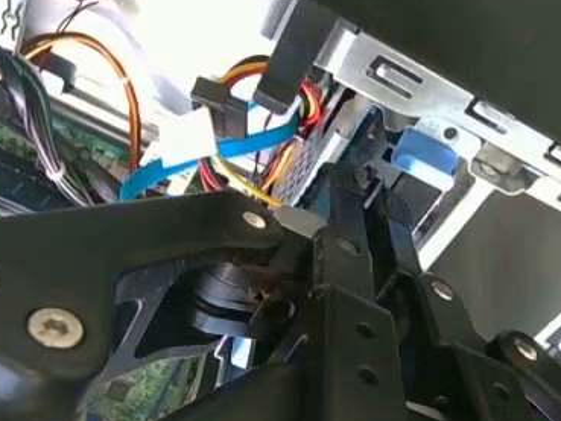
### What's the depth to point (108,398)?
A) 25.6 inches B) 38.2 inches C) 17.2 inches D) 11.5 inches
C

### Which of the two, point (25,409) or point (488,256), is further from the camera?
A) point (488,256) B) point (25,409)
A

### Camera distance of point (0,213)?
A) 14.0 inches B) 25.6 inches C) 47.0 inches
A

